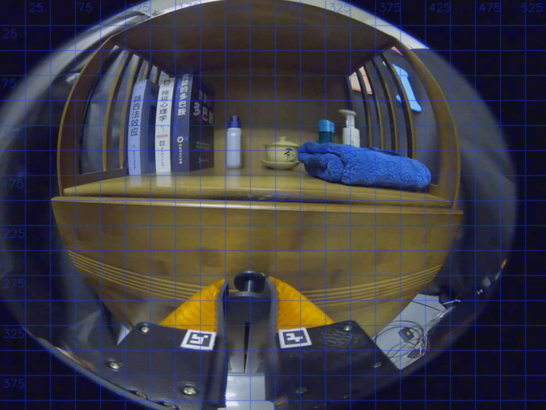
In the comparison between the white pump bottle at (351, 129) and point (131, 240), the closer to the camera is point (131, 240).
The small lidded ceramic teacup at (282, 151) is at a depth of 377 mm.
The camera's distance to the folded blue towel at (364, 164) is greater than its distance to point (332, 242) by 53 mm.
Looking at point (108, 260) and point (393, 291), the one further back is point (393, 291).
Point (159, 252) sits 134 mm from the camera.
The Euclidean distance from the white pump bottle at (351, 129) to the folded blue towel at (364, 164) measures 276 mm.
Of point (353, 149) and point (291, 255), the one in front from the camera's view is point (291, 255).
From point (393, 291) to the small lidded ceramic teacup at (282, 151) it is 347 mm.
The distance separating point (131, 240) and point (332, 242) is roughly 176 mm.
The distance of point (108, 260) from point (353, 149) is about 320 mm.
